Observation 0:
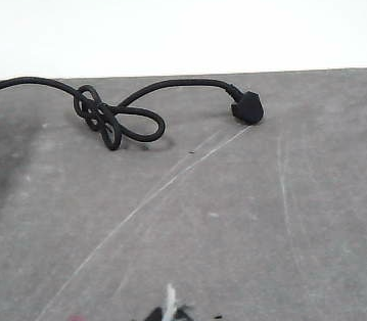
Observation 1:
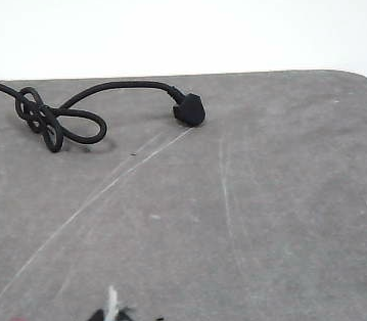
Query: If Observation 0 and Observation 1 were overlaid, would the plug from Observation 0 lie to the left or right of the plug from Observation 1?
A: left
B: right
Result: B: right
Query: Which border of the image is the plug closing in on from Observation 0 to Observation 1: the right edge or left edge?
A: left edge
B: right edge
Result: A: left edge
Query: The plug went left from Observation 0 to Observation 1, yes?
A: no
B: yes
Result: B: yes
